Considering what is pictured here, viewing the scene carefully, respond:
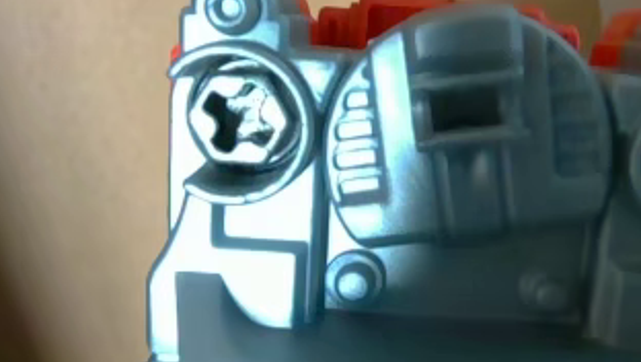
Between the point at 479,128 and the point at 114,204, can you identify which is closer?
the point at 479,128

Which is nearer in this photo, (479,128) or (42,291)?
(479,128)

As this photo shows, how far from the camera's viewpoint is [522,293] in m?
0.069

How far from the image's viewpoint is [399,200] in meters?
0.068

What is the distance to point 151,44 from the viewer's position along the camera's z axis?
0.625ft

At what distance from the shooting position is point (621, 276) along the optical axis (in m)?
0.065

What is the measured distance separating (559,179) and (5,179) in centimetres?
16.3

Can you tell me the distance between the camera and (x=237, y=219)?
0.071 meters

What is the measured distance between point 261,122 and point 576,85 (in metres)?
0.033

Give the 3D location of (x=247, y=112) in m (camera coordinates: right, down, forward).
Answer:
(-0.007, -0.007, 0.073)

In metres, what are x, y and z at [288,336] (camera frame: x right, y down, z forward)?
(-0.003, 0.016, 0.069)

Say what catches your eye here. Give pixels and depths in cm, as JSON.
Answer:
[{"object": "mechanical toy", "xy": [457, 284], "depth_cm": 7.0}]

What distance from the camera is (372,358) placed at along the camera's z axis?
0.066 metres

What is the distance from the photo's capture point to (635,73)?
70 millimetres

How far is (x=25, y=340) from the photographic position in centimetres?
20.0

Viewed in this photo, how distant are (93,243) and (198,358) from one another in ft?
0.461
